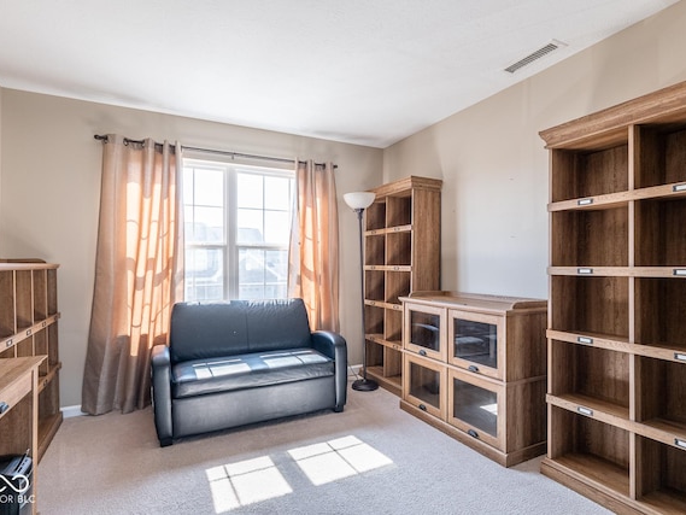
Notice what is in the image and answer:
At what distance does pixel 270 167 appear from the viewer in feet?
13.2

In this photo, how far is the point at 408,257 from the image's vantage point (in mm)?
3994

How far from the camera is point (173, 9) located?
2.14 m

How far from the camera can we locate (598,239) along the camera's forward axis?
232 centimetres

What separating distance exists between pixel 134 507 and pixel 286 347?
5.67 ft

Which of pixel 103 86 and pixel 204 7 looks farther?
pixel 103 86

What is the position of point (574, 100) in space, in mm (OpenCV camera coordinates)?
(1523, -1030, 2543)

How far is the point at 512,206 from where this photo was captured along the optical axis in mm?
2966

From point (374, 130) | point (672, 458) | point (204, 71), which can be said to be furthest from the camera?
point (374, 130)

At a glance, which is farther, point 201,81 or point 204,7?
point 201,81

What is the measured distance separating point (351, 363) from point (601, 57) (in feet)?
11.5

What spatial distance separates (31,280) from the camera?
106 inches

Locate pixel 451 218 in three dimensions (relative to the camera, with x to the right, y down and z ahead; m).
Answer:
(1.00, -0.36, 3.60)

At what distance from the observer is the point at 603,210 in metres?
2.30

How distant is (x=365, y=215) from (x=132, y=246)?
7.55 feet

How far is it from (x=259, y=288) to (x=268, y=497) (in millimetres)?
2211

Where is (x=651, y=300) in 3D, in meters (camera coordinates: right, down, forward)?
(1.57, 0.22, 1.95)

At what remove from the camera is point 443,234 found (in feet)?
12.2

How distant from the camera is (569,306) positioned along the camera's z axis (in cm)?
233

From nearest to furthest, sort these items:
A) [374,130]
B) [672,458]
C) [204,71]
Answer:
1. [672,458]
2. [204,71]
3. [374,130]

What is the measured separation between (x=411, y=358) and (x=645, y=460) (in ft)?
5.38

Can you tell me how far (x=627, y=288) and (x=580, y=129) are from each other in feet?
3.08
